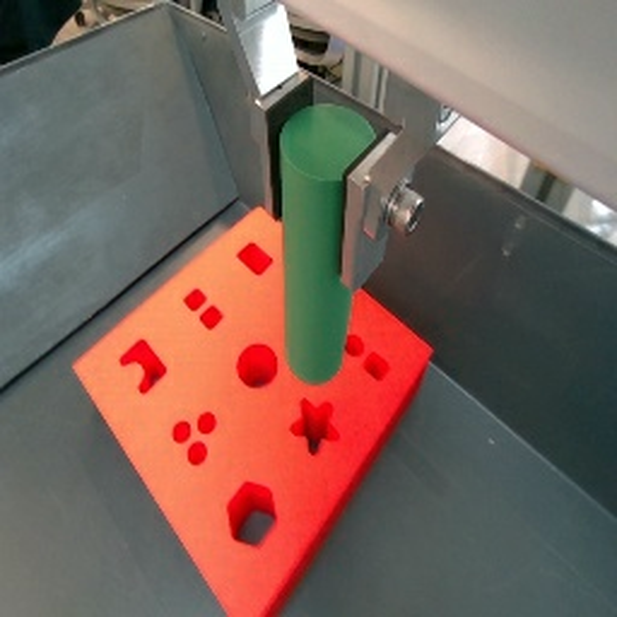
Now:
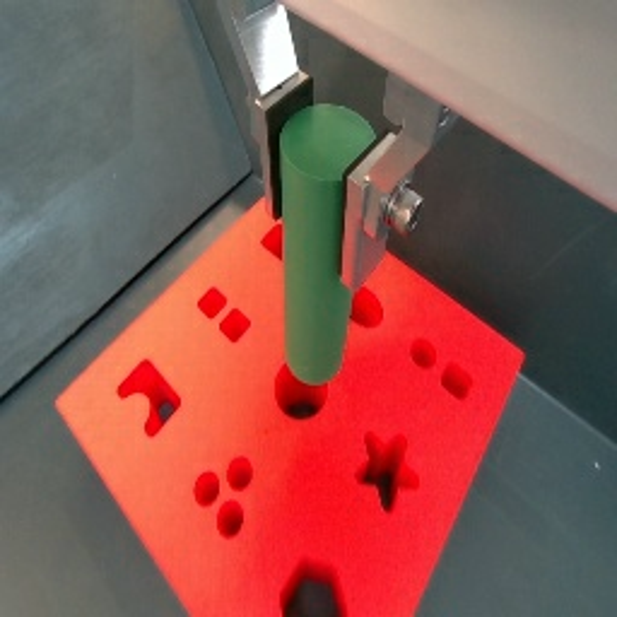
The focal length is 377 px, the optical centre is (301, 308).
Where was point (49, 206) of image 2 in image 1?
[72, 219]
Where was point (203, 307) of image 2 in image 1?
[188, 303]
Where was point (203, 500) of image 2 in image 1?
[178, 439]
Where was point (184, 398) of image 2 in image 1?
[169, 368]
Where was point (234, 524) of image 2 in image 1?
[200, 456]
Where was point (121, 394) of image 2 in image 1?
[122, 362]
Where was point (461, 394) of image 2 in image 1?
[379, 376]
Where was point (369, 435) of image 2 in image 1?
[304, 400]
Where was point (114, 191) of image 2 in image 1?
[124, 209]
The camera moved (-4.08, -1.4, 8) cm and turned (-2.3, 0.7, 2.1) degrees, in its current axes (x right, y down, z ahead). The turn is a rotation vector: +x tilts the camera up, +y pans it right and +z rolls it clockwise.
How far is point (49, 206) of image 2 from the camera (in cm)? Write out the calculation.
Match in image 1: (72, 219)
Lens distortion: small, but non-square pixels can throw off triangulation
Depth by eye ≈ 32.1 cm
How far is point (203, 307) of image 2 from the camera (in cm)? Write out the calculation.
Match in image 1: (188, 303)
Lens distortion: small
Without the rotation = (188, 303) rotated by (2.3, -0.7, -2.1) degrees = (182, 292)
Shift in x = 182 - 203 = -21 px
Pixels from centre = 182 - 301 = -119 px
Depth = (focal length × move right - pixels from centre × move ahead) / shift = (377 × (-4.08) - (-119) × 8) / (-21) = (-1538.16 - (-952)) / (-21) = -586.16 / (-21) = 27.9 cm
